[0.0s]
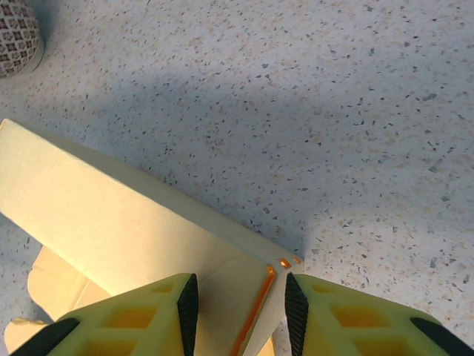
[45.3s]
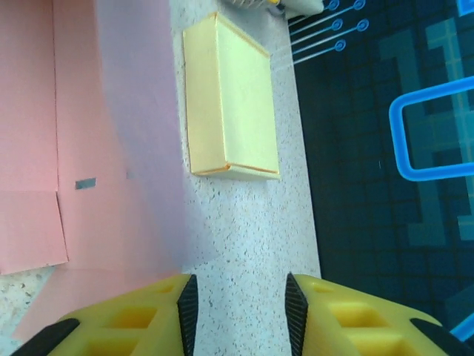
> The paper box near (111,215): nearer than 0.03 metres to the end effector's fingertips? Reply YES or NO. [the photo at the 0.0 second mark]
NO
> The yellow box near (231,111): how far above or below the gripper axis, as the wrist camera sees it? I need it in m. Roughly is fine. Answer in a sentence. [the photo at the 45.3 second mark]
In the gripper frame, the vertical correction needed to align with the yellow box near (231,111) is 0.01 metres up.
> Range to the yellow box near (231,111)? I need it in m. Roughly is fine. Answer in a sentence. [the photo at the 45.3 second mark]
The yellow box near (231,111) sits 0.27 metres from the camera.
